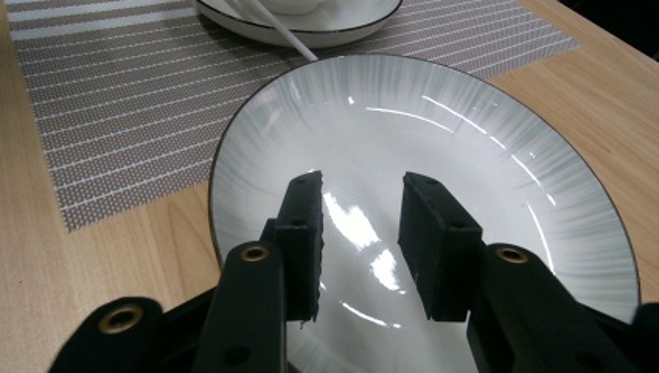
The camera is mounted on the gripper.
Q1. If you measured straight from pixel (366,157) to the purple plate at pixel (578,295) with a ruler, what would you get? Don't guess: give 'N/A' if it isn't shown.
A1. N/A

Q2. Which lies at the greater depth: the glossy plate at pixel (465,140) or pixel (274,176)? Don't guess: give 'N/A' if it isn't shown.
A2. The glossy plate at pixel (465,140)

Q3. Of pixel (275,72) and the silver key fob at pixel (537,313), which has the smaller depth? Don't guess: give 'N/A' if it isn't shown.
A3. N/A

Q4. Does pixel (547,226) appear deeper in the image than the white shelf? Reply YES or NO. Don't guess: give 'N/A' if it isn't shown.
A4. N/A

Q5. Give a pixel on a white utensil, and its distance along the optical axis in cm. Don't guess: give 'N/A' if it isn't shown.
A5. (291,38), 19.9 centimetres

Q6. How long would a straight line from pixel (596,177) to pixel (163,196) be?
A6. 21.1 centimetres

